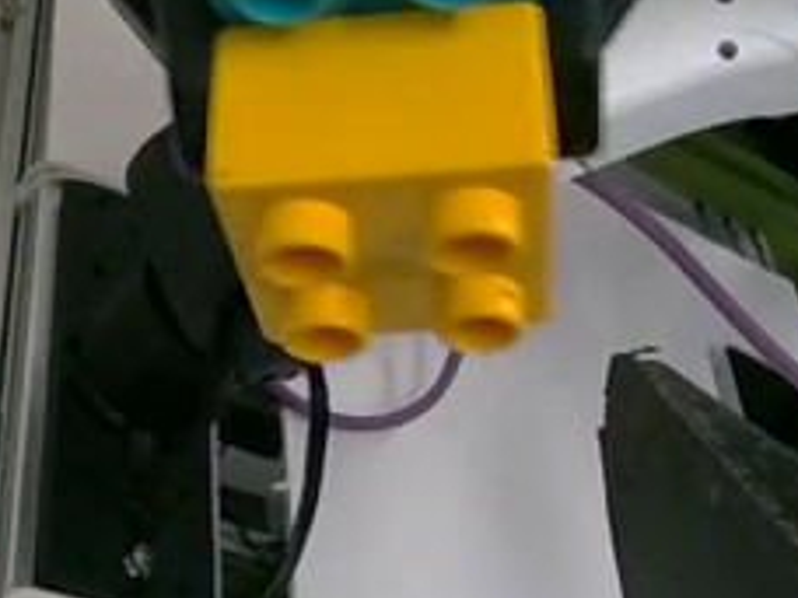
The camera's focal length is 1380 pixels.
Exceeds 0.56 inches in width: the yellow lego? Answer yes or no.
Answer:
Yes.
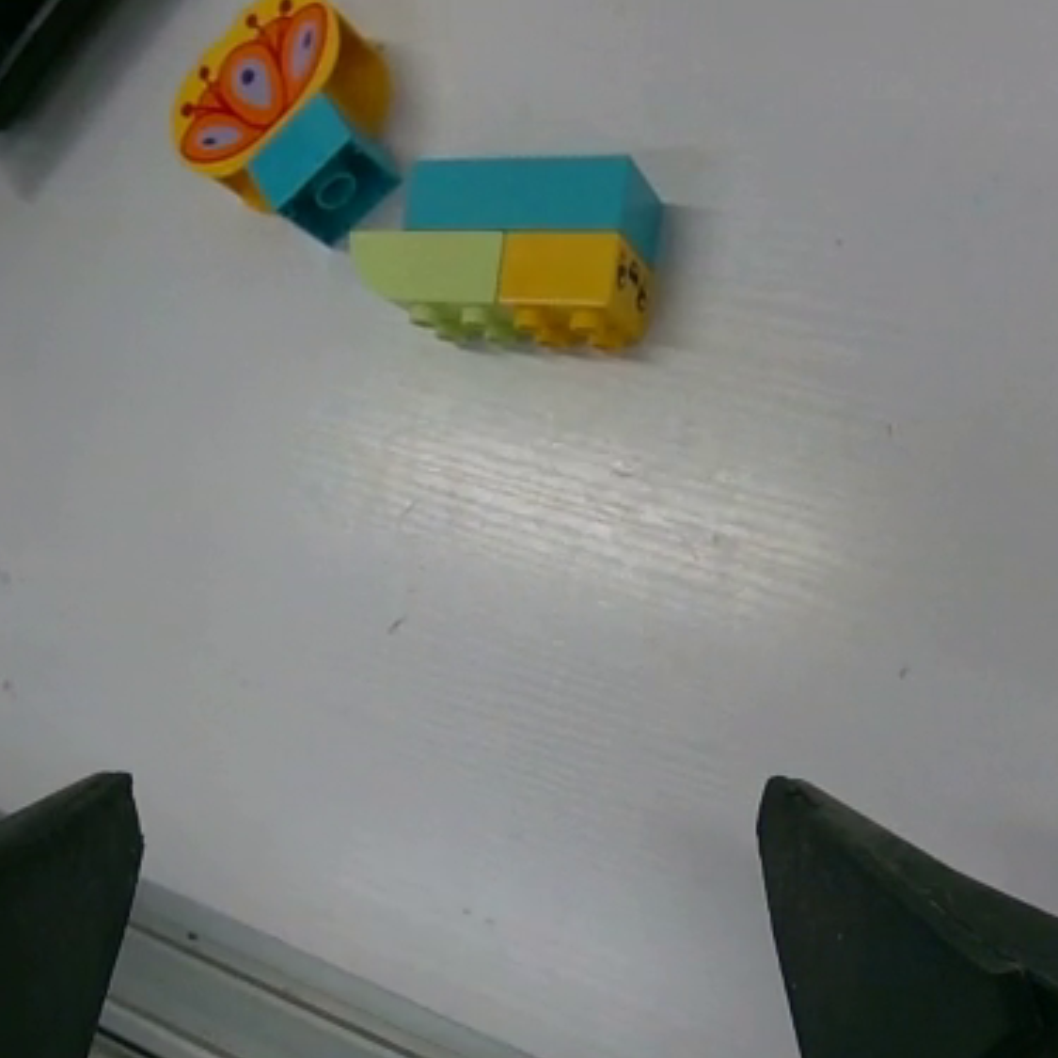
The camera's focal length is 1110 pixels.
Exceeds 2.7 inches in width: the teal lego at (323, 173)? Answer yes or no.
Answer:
No.
